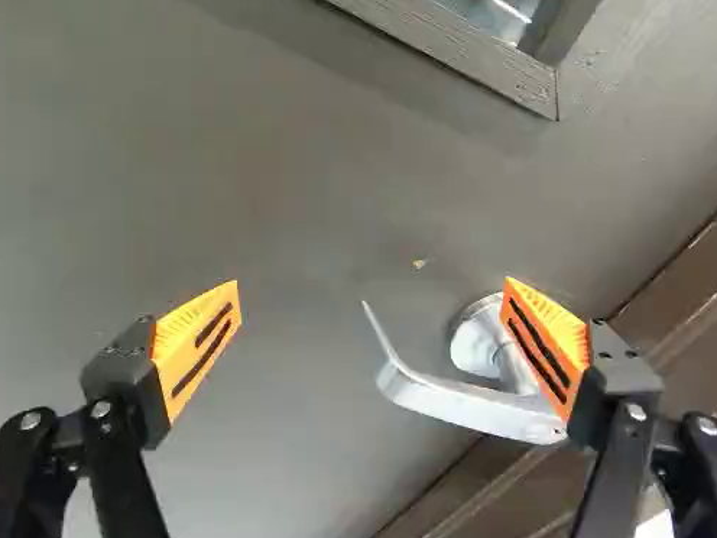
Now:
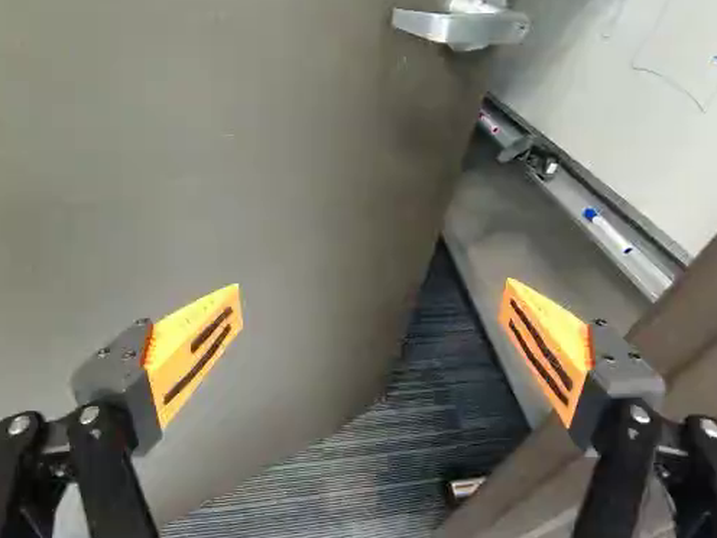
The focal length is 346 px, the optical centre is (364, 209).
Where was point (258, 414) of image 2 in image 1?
hidden
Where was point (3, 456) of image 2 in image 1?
on the gripper
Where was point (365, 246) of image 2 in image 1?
hidden
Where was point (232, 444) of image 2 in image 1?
hidden
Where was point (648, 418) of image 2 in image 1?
on the gripper
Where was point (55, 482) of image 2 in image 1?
on the gripper
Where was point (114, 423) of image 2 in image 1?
on the gripper
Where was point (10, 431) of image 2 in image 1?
on the gripper
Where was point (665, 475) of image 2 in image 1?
on the gripper
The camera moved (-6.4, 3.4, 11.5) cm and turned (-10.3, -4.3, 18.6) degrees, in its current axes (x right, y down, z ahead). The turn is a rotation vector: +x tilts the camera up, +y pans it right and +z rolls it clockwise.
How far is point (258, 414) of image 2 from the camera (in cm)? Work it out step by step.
Match in image 1: hidden, so can't triangulate
Depth ≈ 65.2 cm
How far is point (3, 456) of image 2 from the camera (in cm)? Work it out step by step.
Match in image 1: it moves with the camera, so can't triangulate
Depth ≈ 8.8 cm
